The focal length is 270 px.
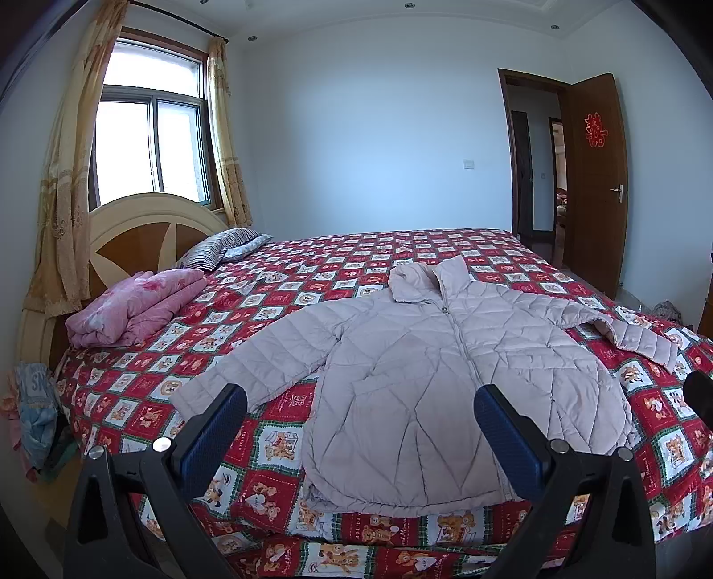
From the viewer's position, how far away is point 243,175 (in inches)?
87.02

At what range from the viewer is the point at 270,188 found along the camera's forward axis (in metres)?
2.456

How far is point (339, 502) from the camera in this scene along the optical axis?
0.256 meters

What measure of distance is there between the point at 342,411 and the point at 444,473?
164 millimetres

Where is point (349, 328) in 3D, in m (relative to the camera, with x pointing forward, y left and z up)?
(0.553, 0.021, -0.044)

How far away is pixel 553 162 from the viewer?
3106 mm

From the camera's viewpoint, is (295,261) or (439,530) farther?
(295,261)

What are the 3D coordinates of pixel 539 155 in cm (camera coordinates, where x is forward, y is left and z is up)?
(311.0, -280.9, 235.7)

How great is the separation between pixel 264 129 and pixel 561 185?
437.7 centimetres

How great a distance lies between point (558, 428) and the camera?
270 millimetres

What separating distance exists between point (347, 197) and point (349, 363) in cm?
225.7

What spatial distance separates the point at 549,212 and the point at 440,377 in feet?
15.055

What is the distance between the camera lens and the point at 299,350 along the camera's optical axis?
54.2 cm

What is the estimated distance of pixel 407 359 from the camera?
17.37 inches

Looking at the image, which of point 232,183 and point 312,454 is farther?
point 232,183

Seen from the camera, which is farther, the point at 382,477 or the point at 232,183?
the point at 232,183

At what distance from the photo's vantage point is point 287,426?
15.25 inches

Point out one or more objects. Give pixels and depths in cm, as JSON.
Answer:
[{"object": "headboard", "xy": [143, 227], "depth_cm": 111.2}, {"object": "pale pink quilted jacket", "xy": [401, 365], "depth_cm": 42.9}, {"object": "red patterned bedspread", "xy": [339, 272], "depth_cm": 102.8}, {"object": "folded pink blanket", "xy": [134, 307], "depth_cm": 66.1}]
